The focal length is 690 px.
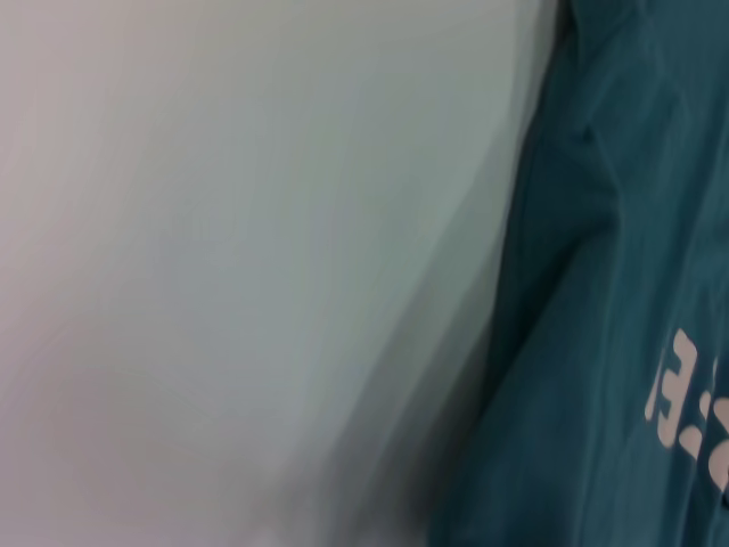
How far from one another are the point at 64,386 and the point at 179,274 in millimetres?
31

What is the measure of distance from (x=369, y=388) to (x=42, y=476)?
0.285 ft

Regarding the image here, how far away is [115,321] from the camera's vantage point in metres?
0.135

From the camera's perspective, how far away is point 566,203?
222 millimetres

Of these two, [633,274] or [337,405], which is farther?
[633,274]

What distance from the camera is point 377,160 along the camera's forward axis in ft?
0.600

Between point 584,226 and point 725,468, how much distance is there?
231 millimetres

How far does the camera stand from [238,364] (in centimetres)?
15.7

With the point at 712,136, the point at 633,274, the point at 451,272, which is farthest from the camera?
the point at 712,136

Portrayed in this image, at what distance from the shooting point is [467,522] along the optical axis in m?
0.197

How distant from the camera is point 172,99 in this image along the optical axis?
0.453 ft

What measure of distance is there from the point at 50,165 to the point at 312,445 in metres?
0.092

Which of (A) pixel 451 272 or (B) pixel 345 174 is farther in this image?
(A) pixel 451 272

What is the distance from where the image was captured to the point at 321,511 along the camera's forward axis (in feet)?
0.594

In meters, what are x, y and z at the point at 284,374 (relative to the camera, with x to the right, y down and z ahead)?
(-0.018, 0.023, 0.167)

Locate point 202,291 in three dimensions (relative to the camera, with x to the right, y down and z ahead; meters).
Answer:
(-0.033, 0.003, 0.148)

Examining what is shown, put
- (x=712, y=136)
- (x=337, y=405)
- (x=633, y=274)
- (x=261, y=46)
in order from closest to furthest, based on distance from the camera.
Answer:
(x=261, y=46) → (x=337, y=405) → (x=633, y=274) → (x=712, y=136)

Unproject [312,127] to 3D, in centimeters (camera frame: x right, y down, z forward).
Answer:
(-1.1, -3.6, 16.5)

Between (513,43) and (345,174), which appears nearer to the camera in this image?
(345,174)

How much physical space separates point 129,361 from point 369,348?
0.070 meters

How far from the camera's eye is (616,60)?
0.227 metres

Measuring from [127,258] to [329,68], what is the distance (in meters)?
0.068

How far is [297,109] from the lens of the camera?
0.529ft
